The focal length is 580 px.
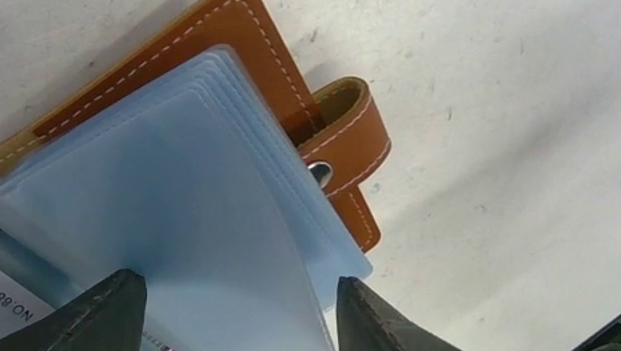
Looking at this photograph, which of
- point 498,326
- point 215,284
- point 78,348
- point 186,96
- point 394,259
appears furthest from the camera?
point 498,326

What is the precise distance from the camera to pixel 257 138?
128 mm

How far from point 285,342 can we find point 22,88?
0.307 feet

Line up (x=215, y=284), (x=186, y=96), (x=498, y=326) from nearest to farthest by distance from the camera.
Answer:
(x=186, y=96)
(x=215, y=284)
(x=498, y=326)

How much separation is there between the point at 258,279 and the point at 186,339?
32mm

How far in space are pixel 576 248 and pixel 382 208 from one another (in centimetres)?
16.6

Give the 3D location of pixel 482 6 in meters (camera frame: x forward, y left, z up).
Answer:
(0.205, -0.057, 0.056)

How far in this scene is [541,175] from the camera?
274 mm

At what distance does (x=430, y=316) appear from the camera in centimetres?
26.9

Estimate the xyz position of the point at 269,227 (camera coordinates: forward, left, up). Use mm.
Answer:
(139, 10, -13)

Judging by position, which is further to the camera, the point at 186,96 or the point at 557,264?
the point at 557,264

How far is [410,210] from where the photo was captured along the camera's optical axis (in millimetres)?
227

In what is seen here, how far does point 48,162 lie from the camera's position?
11.8 centimetres

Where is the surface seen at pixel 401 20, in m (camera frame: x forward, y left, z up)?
(0.186, -0.027, 0.047)

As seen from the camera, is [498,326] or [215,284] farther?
[498,326]

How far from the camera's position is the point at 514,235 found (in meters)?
0.28

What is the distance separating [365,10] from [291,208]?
6.9 centimetres

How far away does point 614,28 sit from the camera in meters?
0.26

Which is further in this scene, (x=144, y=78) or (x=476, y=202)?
(x=476, y=202)

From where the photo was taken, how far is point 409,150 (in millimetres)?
212

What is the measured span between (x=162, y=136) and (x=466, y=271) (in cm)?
19.0

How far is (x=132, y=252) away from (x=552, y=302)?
0.28m

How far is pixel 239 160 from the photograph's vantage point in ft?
0.42
